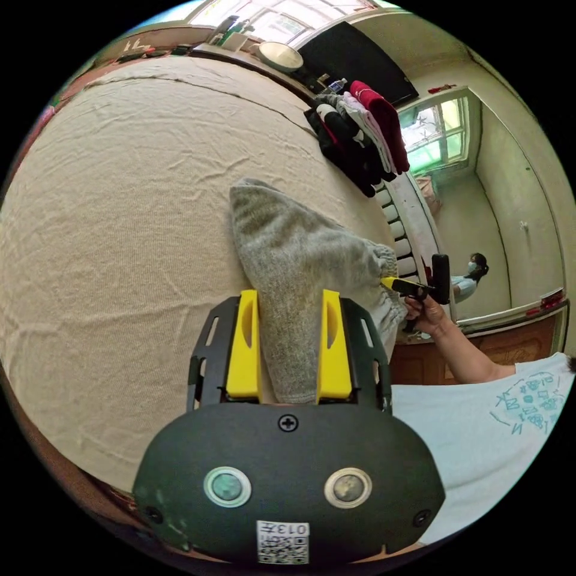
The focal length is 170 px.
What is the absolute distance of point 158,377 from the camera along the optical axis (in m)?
0.101

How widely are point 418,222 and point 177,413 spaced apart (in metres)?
1.368

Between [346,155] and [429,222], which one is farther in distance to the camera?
[429,222]

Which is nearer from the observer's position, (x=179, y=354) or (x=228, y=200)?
(x=179, y=354)

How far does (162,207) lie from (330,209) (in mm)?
316

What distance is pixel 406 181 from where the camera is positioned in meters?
0.876

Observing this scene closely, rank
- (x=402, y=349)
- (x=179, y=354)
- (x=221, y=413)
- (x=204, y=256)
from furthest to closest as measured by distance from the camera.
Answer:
1. (x=402, y=349)
2. (x=204, y=256)
3. (x=179, y=354)
4. (x=221, y=413)

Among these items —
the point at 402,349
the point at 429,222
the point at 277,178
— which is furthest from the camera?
the point at 402,349

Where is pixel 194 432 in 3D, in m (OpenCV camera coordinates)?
(-0.033, 0.047, 0.040)

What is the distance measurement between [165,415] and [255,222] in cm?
21.0

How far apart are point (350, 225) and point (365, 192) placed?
31.8cm

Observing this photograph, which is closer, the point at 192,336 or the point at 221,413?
the point at 221,413

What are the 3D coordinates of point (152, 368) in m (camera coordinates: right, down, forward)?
(-0.111, 0.060, 0.099)

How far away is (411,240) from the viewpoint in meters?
0.927

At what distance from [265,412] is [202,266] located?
0.141 meters

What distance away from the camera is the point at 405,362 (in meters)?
1.192

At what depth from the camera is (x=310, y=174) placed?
0.318m

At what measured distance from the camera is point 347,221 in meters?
0.379

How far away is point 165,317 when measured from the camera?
117 mm

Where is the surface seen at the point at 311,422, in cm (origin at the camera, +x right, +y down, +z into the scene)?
(0.7, 4.3, 4.6)

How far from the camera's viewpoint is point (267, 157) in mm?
240

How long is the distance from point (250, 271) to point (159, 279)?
86 mm

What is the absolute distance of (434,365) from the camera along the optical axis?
3.290 ft
